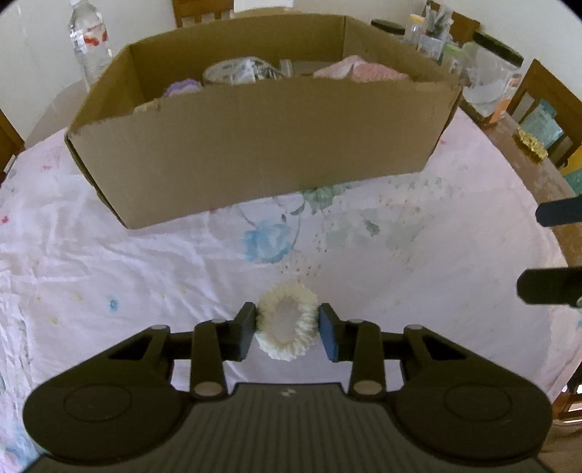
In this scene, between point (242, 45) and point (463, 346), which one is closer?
point (463, 346)

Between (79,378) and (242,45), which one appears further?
(242,45)

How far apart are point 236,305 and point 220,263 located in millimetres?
34

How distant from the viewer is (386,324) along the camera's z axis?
0.169 m

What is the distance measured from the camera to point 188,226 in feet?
0.672

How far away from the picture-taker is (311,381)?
0.492ft

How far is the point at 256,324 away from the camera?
14.3 centimetres

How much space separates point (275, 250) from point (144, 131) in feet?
0.396

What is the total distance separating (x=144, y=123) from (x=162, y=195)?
0.212ft

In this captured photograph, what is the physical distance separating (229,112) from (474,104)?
1.323 feet

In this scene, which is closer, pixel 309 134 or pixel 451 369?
pixel 451 369

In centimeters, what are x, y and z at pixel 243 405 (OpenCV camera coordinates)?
(-1.0, 3.5, 5.1)

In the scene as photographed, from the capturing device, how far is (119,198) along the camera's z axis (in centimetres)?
16.9

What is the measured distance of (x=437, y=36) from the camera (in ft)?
1.195

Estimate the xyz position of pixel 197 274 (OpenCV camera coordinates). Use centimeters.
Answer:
(-6.4, 2.1, 18.5)

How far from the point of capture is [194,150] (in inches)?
6.13

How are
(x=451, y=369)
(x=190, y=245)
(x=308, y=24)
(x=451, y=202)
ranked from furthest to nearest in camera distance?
(x=308, y=24)
(x=451, y=202)
(x=190, y=245)
(x=451, y=369)

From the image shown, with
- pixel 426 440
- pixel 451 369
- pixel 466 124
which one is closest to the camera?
pixel 426 440

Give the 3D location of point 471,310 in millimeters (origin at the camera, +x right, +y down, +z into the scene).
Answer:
(144, 51, 172)

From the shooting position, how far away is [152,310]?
0.557 ft

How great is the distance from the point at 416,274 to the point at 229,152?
16.0 cm

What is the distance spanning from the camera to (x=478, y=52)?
247mm

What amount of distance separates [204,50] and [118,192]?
225 mm
